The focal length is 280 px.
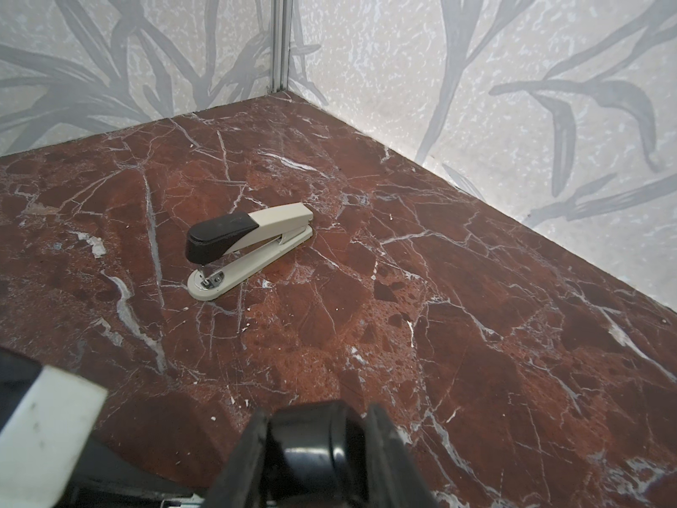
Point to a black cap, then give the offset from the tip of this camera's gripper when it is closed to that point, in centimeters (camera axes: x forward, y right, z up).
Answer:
(219, 235), offset (14.5, -9.4, 6.6)

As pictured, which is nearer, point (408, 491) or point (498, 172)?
point (408, 491)

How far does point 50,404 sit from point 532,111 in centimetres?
54.5

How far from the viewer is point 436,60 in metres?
0.47

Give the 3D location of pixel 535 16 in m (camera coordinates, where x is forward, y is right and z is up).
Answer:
(0.384, 0.245, 0.279)

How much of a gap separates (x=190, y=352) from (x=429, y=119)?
500 millimetres

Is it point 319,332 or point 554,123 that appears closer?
point 319,332

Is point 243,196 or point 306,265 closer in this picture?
point 306,265

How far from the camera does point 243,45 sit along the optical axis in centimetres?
59.0

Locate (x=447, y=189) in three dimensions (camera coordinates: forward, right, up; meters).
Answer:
(0.487, 0.175, 0.099)

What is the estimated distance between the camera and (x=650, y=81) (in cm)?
35.1

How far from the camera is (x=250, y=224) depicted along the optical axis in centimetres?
26.6

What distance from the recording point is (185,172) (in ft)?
1.28

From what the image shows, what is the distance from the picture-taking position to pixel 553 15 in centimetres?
37.4

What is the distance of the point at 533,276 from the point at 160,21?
684 mm

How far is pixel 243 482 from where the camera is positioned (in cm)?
6.1

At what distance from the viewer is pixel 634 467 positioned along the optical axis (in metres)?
0.26

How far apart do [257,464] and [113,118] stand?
63.4cm
